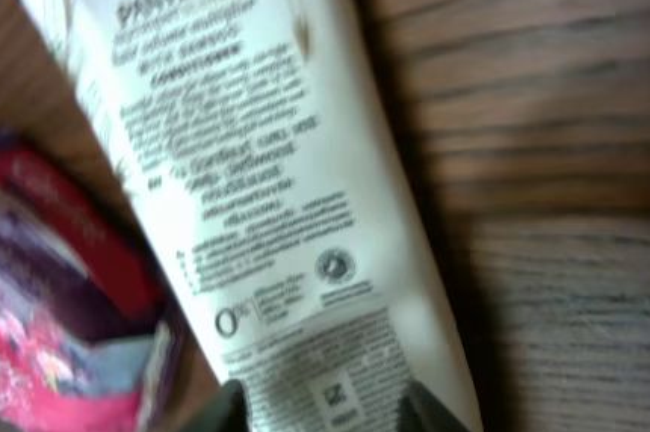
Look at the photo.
If a scanner read the photo column by column starting from the right, which would it reach first: the packet located at 44,327 or the tube? Answer: The tube.
If two balls were rolled at equal speed straight from the camera, one to the tube and one to the packet located at 44,327, which object would be hit later, the tube or the packet located at 44,327? Answer: The packet.
Suppose this photo were printed on window glass so it reads correctly from indoors. Seen from outdoors, is the packet located at 44,327 to the right or left of the tube? Answer: Right.
Which fits the blank to make this true, closer to or farther from: 'the packet located at 44,327 is ___ the camera than the tube'? Answer: Farther from.
